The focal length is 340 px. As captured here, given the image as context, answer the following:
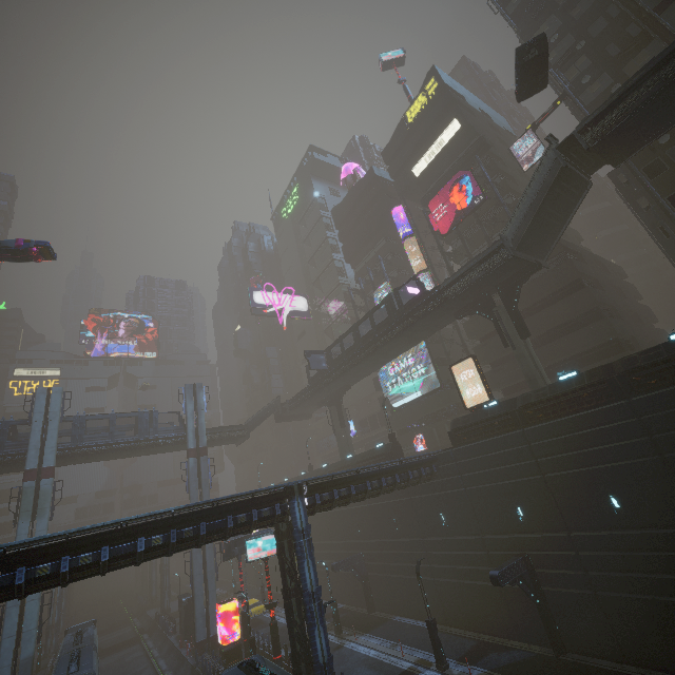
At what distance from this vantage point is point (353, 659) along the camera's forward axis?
24266 mm

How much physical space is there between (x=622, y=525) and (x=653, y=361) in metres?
8.68

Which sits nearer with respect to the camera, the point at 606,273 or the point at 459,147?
the point at 606,273

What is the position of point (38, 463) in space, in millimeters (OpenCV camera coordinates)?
(-28267, 11915, 31906)

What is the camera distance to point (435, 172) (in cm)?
4375

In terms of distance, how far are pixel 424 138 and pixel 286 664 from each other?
185ft

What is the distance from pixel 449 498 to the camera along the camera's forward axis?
2598 cm

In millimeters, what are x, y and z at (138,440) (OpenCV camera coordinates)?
(-22568, 11673, 38312)

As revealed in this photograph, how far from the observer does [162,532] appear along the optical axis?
16328mm

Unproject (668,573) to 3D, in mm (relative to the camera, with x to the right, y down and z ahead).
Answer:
(15782, 11251, 16109)

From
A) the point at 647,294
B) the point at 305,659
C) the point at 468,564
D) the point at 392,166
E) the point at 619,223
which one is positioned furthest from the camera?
the point at 619,223

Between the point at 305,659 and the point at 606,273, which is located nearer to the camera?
the point at 305,659

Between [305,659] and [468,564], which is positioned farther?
[468,564]

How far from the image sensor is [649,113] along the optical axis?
754 inches

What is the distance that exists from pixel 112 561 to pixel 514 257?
29178mm

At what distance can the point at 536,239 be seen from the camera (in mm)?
24391

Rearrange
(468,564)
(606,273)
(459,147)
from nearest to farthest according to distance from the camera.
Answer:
(468,564) → (606,273) → (459,147)

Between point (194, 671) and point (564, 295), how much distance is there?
46848 mm

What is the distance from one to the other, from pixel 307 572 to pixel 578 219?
262 feet

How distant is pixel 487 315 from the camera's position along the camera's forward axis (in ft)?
92.7

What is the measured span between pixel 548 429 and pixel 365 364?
20.8 m

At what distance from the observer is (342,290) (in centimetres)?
6700

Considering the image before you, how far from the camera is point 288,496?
776 inches
